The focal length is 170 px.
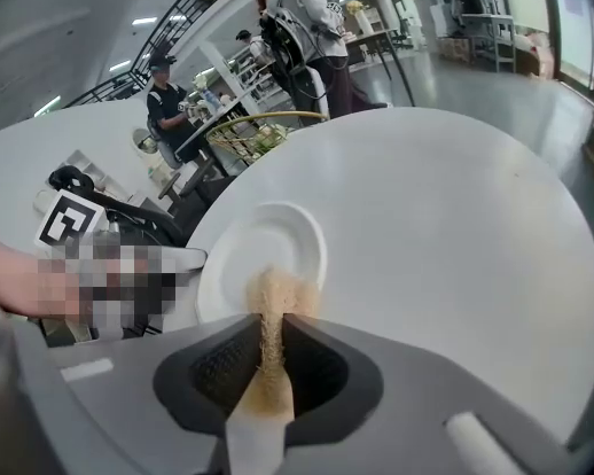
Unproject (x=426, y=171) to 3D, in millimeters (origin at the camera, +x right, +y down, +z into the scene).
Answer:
(129, -63, 147)

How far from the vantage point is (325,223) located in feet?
0.56

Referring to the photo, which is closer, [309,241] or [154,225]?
[309,241]

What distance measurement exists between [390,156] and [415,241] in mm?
108

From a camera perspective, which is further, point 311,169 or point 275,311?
point 311,169

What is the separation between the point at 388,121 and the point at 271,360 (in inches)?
12.15

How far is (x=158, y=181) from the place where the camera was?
7.828ft

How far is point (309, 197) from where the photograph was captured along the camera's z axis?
19.9cm

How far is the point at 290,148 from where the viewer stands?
0.927 feet

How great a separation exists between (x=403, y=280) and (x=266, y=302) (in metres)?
0.10

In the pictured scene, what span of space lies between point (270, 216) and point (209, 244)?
0.12 metres

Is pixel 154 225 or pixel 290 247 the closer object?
pixel 290 247

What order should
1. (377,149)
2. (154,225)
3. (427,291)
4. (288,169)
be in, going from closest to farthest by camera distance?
(427,291) < (377,149) < (288,169) < (154,225)

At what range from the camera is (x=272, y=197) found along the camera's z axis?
0.23 meters

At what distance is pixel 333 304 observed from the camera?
0.13 m

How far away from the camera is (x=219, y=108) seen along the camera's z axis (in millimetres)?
947

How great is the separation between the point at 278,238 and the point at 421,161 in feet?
0.57

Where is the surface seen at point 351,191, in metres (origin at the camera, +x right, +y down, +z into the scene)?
(0.058, -0.048, 0.178)

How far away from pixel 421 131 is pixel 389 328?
0.22 metres

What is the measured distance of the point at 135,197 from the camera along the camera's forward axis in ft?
5.97

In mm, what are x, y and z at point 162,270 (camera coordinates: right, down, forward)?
(-147, 38, 157)

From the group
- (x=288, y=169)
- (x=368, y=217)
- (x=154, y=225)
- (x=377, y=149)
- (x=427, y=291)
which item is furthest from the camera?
(x=154, y=225)

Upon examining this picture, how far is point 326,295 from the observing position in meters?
0.13
